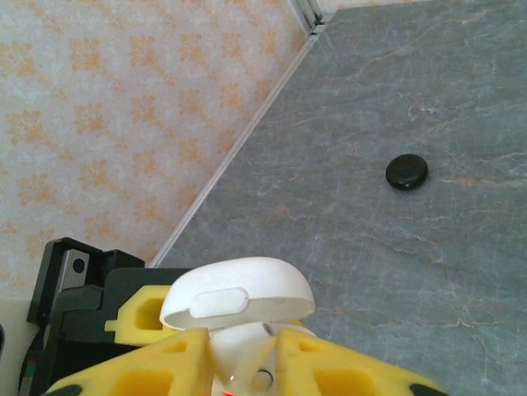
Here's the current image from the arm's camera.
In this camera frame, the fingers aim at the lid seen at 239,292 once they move up.
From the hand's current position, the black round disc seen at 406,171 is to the right.
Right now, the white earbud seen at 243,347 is 0.3 cm from the gripper tips.
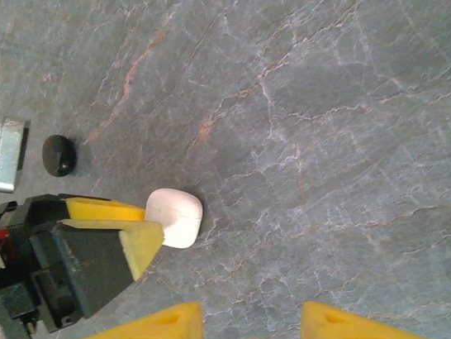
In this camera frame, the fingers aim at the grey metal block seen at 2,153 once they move up.
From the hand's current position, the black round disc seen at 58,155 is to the left.
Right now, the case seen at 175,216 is 17.0 cm from the gripper tips.
